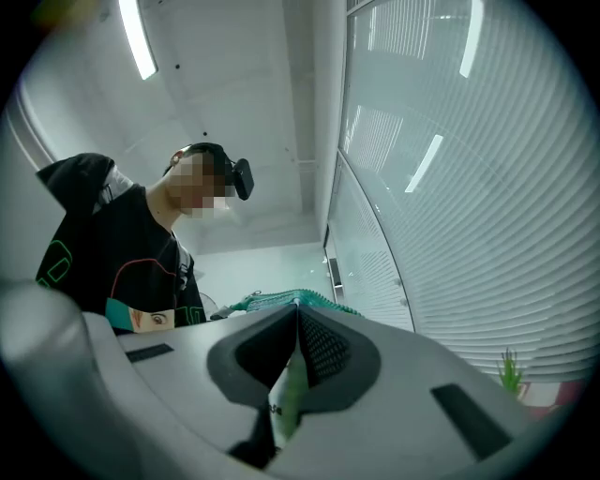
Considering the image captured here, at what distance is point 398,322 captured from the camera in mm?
573

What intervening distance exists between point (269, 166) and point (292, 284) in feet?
6.946

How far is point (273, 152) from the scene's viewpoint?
207.8 centimetres

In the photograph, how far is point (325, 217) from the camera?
2153mm

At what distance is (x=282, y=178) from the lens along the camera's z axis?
2.518 m

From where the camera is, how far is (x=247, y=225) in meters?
3.187

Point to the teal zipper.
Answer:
(280, 303)

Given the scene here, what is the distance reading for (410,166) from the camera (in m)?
0.441

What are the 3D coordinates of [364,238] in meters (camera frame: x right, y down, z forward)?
(0.455, 0.010, 0.975)

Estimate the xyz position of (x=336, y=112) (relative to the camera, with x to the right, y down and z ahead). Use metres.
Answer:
(0.296, -1.058, 0.959)

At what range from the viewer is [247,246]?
2909 mm

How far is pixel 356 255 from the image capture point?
3.751 feet

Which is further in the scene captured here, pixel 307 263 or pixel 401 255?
pixel 307 263

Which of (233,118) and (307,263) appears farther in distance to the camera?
(307,263)

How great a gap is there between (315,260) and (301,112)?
245.8 centimetres

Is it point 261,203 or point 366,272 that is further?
point 261,203

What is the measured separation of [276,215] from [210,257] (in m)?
1.771

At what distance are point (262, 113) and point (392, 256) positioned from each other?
228.2 centimetres
